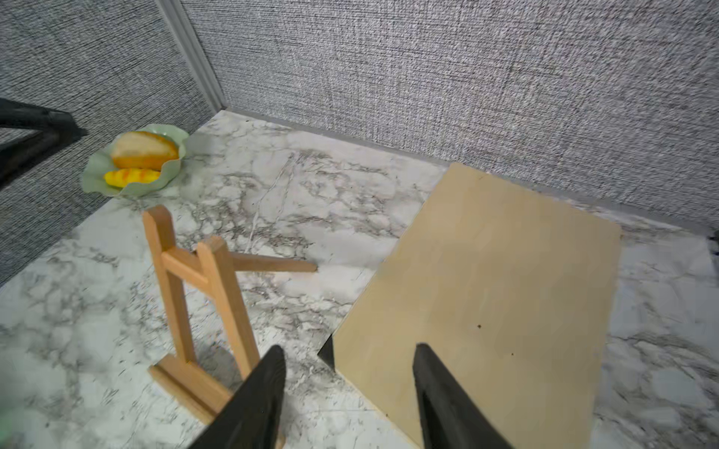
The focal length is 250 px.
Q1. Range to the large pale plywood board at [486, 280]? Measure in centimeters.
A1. 40.6

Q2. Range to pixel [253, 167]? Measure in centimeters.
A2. 63.3

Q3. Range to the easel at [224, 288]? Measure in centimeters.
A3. 19.4

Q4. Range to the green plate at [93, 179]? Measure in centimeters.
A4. 56.2

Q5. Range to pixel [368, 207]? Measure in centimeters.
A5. 52.4

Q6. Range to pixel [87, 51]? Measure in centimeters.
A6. 51.8

